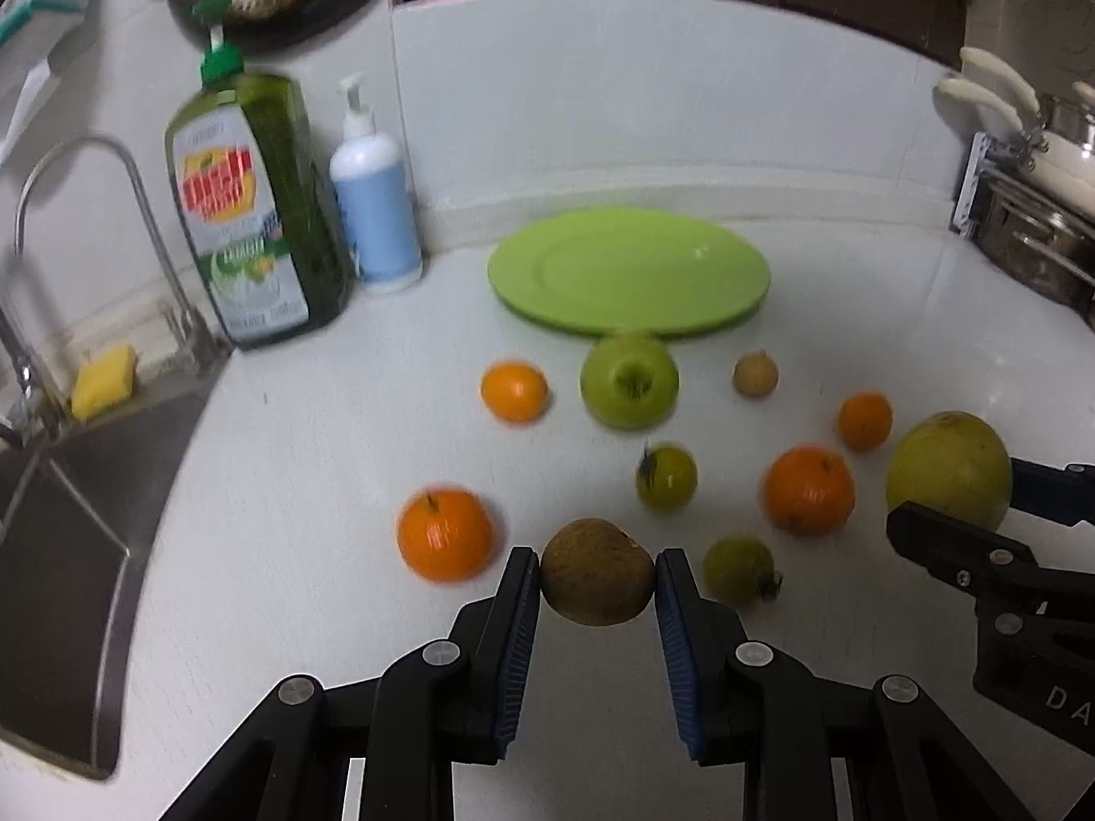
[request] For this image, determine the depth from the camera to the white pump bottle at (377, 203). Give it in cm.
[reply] ~31.5 centimetres
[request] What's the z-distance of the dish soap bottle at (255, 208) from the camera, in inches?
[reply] ~10.0 inches
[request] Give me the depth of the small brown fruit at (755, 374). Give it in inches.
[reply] ~10.4 inches
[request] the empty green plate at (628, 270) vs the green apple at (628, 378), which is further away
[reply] the empty green plate
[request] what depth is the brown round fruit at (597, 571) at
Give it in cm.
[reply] ~11.1 centimetres
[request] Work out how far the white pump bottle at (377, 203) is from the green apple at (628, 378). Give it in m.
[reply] ~0.249 metres
